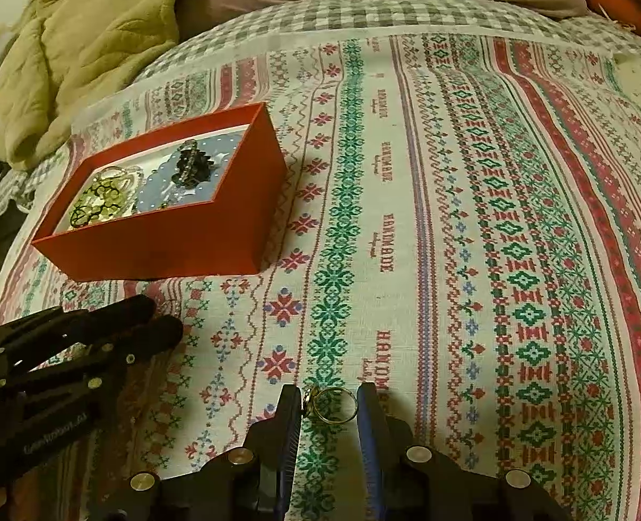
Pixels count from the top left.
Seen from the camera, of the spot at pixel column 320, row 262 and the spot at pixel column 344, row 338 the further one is the spot at pixel column 320, row 262.
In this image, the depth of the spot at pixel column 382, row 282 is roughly 0.15 m.
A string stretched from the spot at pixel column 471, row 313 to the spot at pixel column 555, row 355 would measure 0.04 m.
